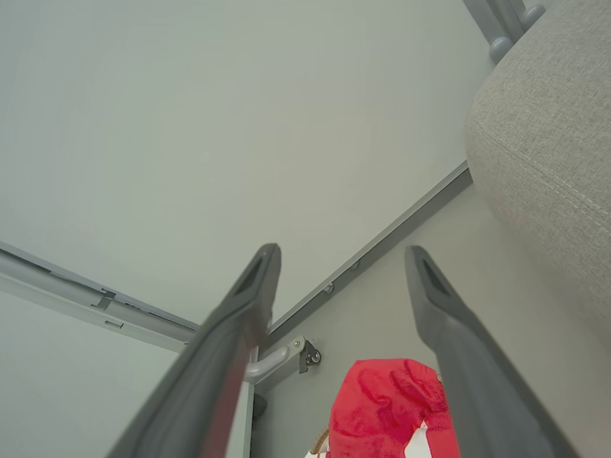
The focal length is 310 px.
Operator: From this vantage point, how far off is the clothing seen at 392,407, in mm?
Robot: 402
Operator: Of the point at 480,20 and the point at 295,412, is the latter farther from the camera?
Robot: Yes
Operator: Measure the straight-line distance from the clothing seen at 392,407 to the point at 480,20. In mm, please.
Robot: 629
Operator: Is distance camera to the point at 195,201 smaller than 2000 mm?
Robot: Yes
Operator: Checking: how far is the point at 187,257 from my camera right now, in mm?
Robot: 761
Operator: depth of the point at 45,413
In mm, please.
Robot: 544
